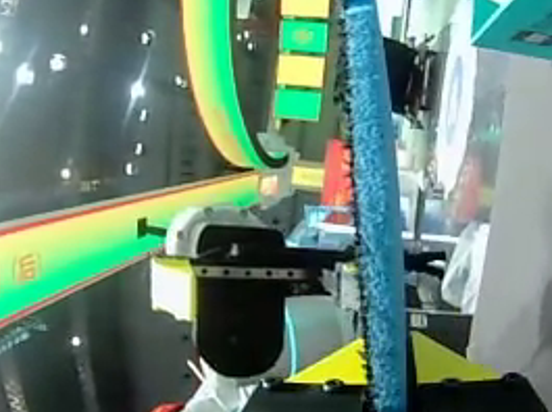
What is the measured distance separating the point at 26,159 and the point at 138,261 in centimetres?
299.0

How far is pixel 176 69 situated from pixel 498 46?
7967 mm

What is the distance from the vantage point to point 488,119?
3.581 metres

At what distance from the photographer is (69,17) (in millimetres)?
5432

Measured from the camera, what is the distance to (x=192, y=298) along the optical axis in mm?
294

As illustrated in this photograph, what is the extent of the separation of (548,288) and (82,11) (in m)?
6.707

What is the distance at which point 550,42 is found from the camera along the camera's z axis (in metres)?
0.453

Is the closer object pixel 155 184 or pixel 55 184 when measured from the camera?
pixel 55 184

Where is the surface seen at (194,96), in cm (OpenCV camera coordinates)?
(-156.0, -196.6, 795.5)

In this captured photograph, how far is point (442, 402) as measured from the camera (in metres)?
0.073

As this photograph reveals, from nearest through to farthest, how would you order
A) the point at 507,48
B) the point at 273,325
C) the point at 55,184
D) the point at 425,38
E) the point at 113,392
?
the point at 273,325
the point at 507,48
the point at 55,184
the point at 425,38
the point at 113,392

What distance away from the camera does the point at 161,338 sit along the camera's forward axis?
8016 mm

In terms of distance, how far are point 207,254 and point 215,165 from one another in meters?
8.475

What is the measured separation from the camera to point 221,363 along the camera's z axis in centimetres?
30.4

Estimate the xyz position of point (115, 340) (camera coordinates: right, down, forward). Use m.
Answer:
(-2.971, 2.362, 7.332)

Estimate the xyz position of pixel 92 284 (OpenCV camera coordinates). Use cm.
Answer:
(-306.2, 127.3, 676.4)

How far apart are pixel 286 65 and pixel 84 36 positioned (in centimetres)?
362.7

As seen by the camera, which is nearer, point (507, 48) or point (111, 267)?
point (507, 48)

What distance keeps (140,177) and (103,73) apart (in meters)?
1.991

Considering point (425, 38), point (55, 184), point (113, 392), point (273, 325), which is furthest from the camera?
point (113, 392)

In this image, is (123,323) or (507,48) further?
(123,323)

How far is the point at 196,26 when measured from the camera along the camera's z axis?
7.381 metres

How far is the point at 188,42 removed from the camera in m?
7.533
